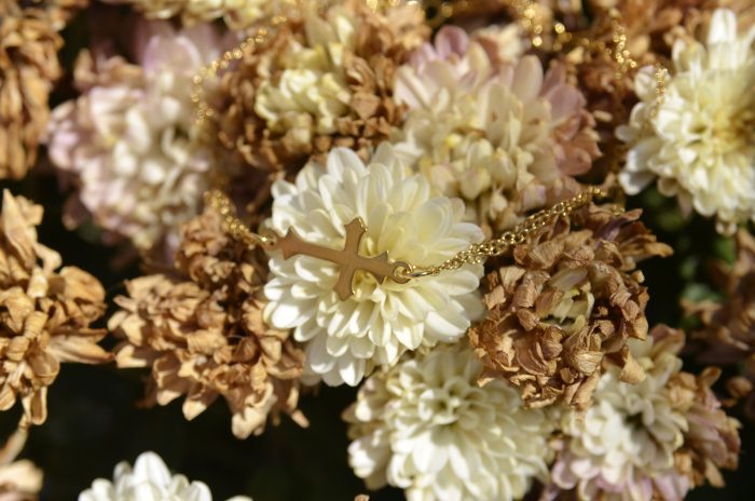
Not the length, the width: how wide is the dried brown flower seen at (x=210, y=332)?
Answer:
4.0 centimeters
Ignore everything else; how wide is the white chrysanthemum flower seen at (x=371, y=301)?
Answer:
4.0 centimeters
How long does the gold cross pendant measure from end to end?
Answer:
2.6 centimeters
Could you tell me the width of the gold cross pendant?
Answer:
1.4 centimeters
What is the distance between the camera and the gold cross pendant?
Answer:
22.7 centimeters
